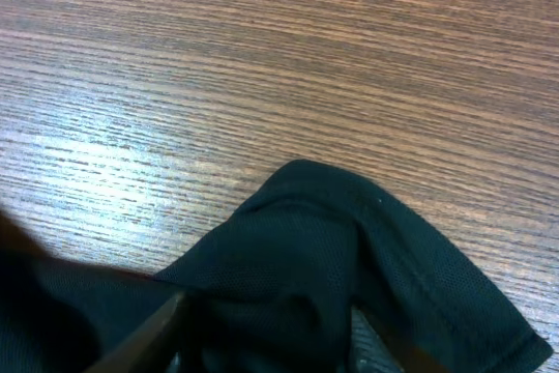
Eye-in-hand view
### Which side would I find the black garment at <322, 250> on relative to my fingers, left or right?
Hmm, right.

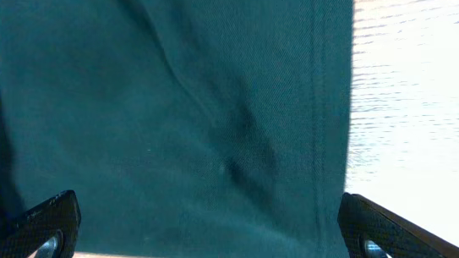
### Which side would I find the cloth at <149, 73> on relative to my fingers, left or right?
Hmm, left.

